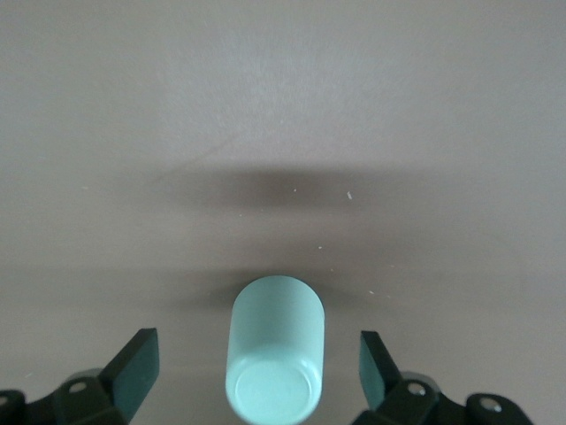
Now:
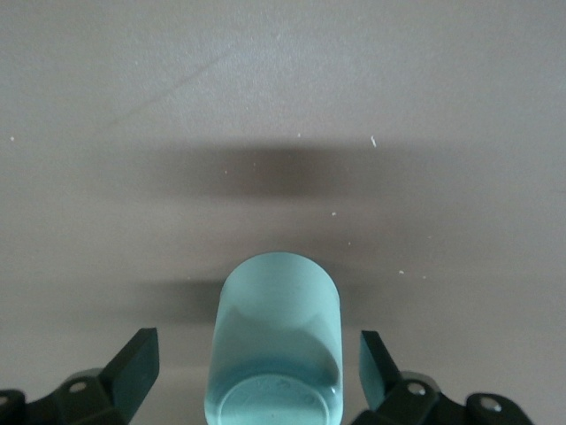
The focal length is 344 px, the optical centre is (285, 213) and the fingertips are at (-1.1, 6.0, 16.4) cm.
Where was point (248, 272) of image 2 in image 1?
[254, 290]
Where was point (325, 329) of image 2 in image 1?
[312, 333]
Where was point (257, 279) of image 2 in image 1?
[262, 296]
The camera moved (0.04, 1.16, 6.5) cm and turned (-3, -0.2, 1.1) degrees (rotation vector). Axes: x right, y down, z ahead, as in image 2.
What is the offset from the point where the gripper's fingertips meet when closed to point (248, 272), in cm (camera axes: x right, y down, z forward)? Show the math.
Match in image 1: (254, 290)
Lens distortion: small
Without the rotation = (254, 290) rotated by (3, 0.2, -1.1) degrees = (257, 272)
Parallax in x = 257 - 248 = 9 px, too small to triangulate
Depth by eye ≈ 19.2 cm
Right of the camera = (x - centre x) * depth / focal length = (248 - 285) * 19.2 / 344 = -2.1 cm
Down from the camera = (y - centre y) * depth / focal length = (272 - 213) * 19.2 / 344 = 3.3 cm
From the fingertips = (right, down, depth) - fingertips = (-2.1, 3.3, 19.2) - (-1.1, 6.0, 16.4) = (-1.0, -2.7, 2.8) cm
Between the fingers? no
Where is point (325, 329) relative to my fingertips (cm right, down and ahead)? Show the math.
Match in image 1: (312, 333)
Lens distortion: small
Without the rotation = (312, 333) rotated by (3, 0.2, -1.1) degrees = (315, 313)
Parallax in y = 313 - 329 = -16 px
Pixels from centre = 313 - 213 = 100 px
Depth = (focal length * move down - pixels from centre * move ahead) / parallax = (344 * 1.16 - 100 * 6.5) / (-16) = (399.04 - 650) / (-16) = -250.96 / (-16) = 15.7 cm
Right of the camera = (x - centre x) * depth / focal length = (325 - 285) * 15.7 / 344 = 1.8 cm
Down from the camera = (y - centre y) * depth / focal length = (329 - 213) * 15.7 / 344 = 5.3 cm
From the fingertips = (right, down, depth) - fingertips = (1.8, 5.3, 15.7) - (-1.1, 6.0, 16.4) = (2.9, -0.7, -0.7) cm
Between the fingers? maybe
